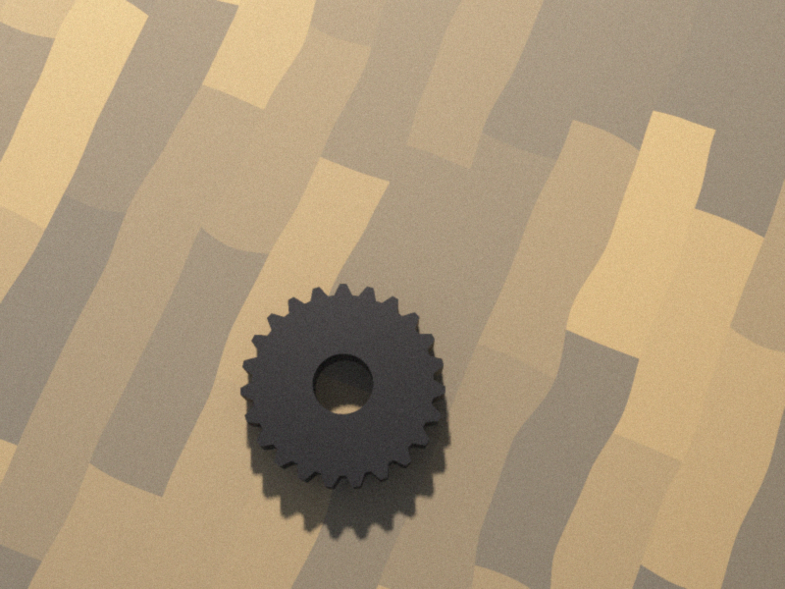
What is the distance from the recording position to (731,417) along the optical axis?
0.835 ft

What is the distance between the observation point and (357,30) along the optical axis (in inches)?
10.85

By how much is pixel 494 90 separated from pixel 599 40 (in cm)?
2.9

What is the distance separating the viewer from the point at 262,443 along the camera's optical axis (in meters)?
0.244

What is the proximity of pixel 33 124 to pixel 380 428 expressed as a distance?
111 millimetres

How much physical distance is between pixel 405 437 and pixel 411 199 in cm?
5.7

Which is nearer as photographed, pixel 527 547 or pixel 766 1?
pixel 527 547

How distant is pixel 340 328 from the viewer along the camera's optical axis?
25.0 centimetres

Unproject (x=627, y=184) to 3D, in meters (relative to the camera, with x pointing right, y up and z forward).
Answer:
(0.055, 0.026, 0.267)

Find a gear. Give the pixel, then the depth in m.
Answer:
(323, 346), 0.249 m

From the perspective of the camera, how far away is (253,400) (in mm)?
246

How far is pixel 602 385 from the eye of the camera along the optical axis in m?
0.256

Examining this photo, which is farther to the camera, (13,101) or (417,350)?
(13,101)

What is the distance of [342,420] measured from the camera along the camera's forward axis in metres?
0.245

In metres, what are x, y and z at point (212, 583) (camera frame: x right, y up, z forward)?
(-0.039, -0.063, 0.247)

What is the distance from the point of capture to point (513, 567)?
0.248 m

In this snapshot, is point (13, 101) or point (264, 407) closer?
point (264, 407)

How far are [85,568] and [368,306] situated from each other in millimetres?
84
